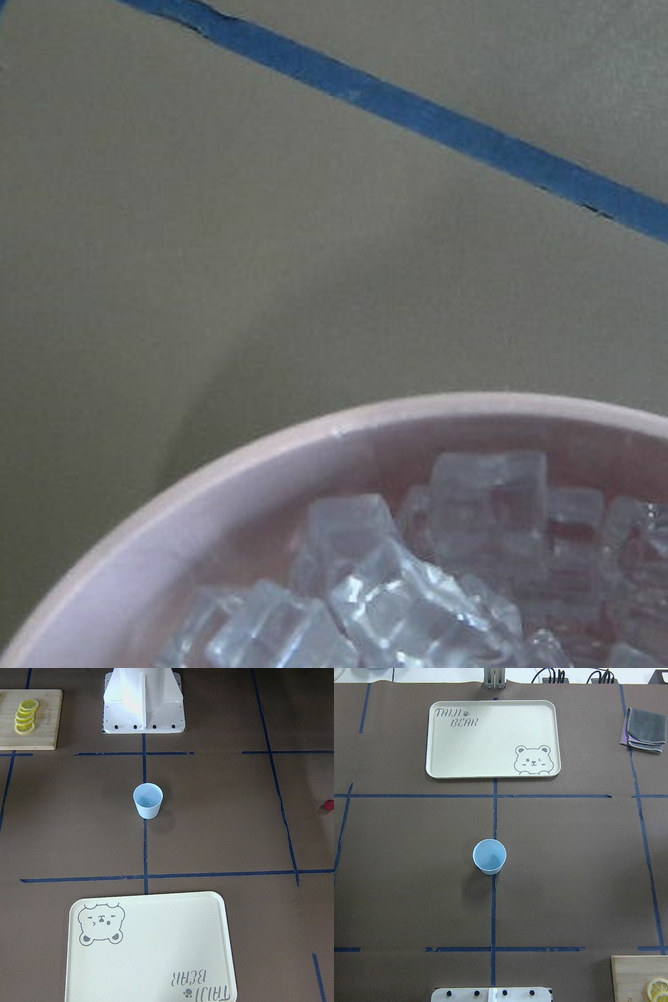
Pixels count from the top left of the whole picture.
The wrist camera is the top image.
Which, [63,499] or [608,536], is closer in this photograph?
[608,536]

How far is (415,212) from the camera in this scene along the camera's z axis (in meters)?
0.238

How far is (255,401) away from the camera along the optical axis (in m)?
0.241

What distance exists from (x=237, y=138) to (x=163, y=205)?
0.098 ft

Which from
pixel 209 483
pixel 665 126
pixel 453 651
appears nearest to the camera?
pixel 209 483

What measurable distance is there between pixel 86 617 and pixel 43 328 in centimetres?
11.7

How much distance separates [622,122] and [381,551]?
14.0cm

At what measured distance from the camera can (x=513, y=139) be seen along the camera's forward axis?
236 mm

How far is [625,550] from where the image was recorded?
0.594 ft

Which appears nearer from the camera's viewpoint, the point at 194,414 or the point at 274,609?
the point at 274,609

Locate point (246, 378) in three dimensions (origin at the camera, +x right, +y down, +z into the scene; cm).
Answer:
(-2.5, 1.3, 24.1)

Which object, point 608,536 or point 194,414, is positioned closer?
point 608,536

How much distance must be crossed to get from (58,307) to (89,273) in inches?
0.55

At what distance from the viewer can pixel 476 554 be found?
18.3 centimetres

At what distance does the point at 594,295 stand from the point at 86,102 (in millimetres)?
160

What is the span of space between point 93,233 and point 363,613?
141 mm

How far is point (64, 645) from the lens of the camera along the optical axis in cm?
15.6

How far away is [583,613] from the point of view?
185mm

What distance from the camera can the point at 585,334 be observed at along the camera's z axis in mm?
230

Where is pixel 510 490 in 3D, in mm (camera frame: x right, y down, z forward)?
(39, 35, 179)

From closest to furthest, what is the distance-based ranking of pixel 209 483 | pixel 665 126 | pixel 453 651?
pixel 209 483 → pixel 453 651 → pixel 665 126

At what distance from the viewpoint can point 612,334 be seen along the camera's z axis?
0.751 feet

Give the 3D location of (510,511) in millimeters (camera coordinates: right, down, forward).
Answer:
(39, 40, 180)
